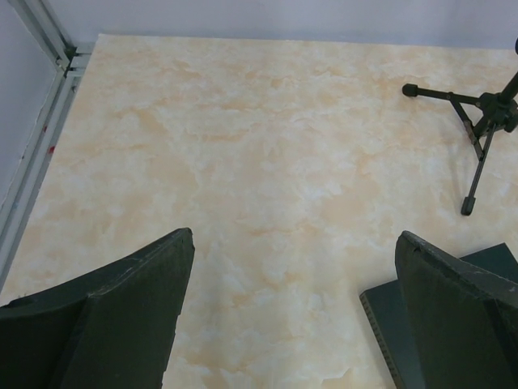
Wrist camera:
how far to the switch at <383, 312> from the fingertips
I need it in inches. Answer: 8
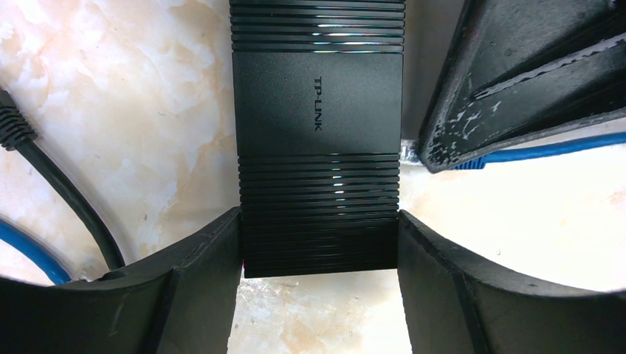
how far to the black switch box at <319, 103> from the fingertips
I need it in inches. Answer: 2
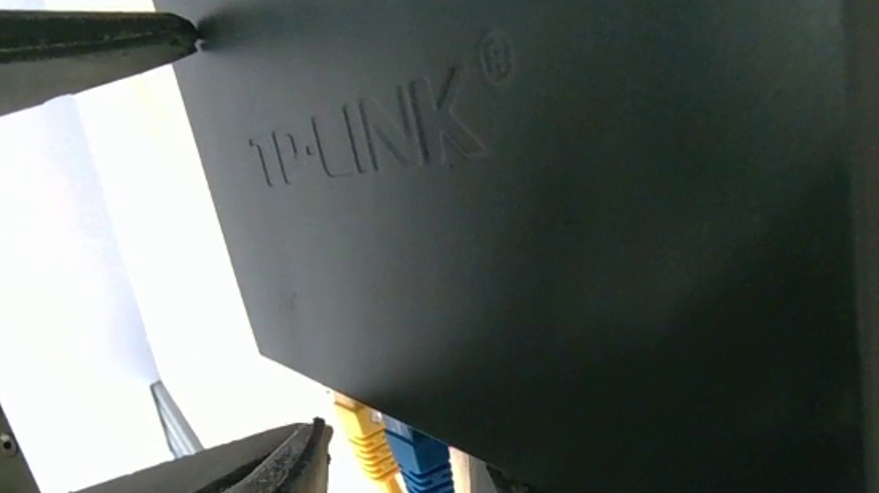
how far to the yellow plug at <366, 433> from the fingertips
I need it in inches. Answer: 1
